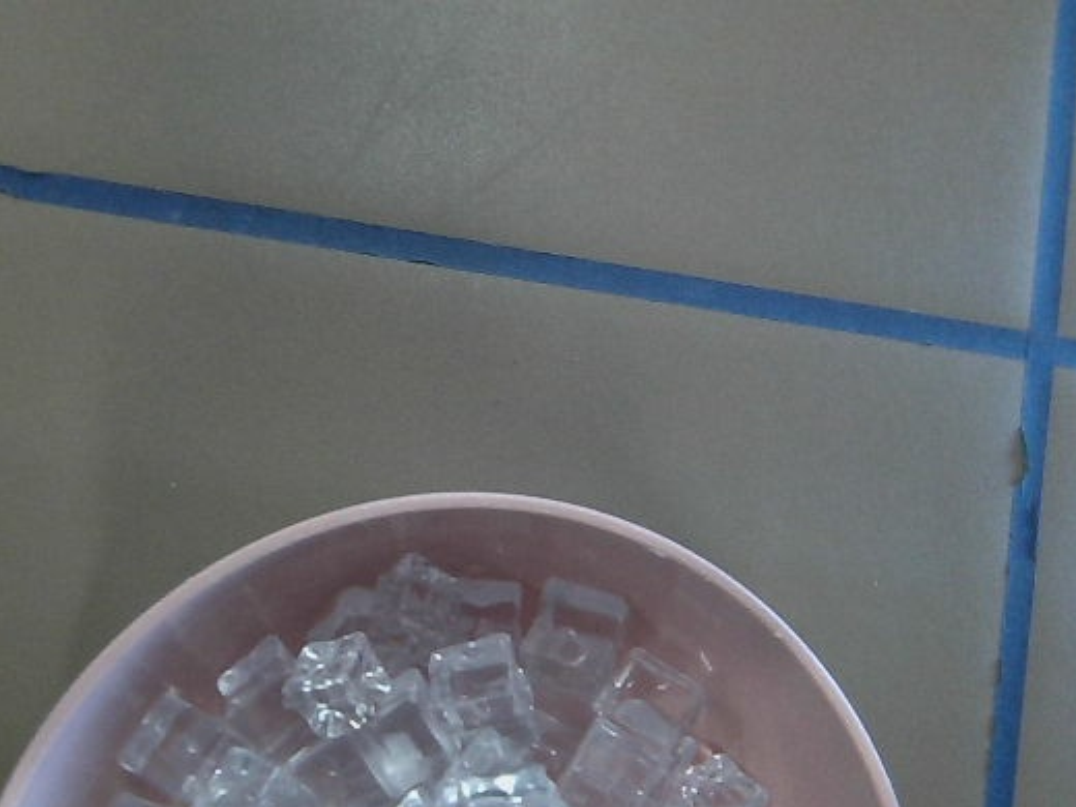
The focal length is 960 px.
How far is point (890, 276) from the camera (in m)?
0.32
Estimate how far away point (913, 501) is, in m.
0.32
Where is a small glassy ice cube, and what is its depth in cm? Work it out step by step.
Position in the image: (172, 739)
Opposite edges: (146, 783), (197, 708)
Size in pixels = sqrt((197 - 146)**2 + (783 - 708)**2) = 91 px
Actual size ~ 2.2 cm
Depth = focal length * actual size / size in pixels = 960 * 2.2 / 91 = 23.2 cm
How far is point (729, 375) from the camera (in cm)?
31.4
